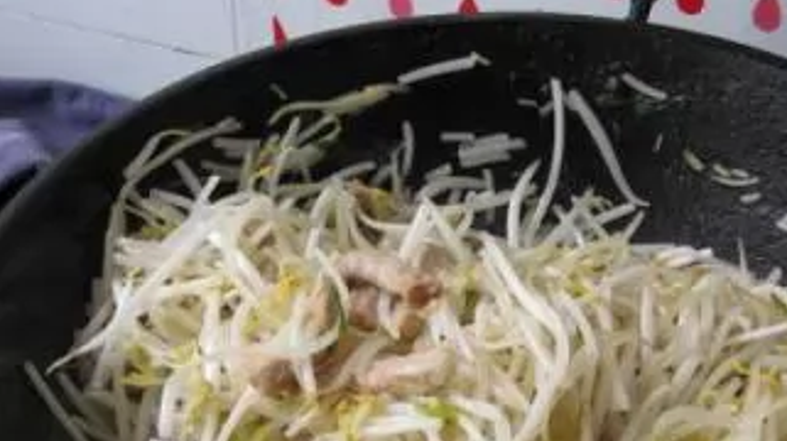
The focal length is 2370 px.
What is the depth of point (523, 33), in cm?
71.7
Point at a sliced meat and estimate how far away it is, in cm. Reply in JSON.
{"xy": [388, 278], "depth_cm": 67.3}
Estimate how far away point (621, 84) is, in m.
0.72
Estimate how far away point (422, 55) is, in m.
0.72
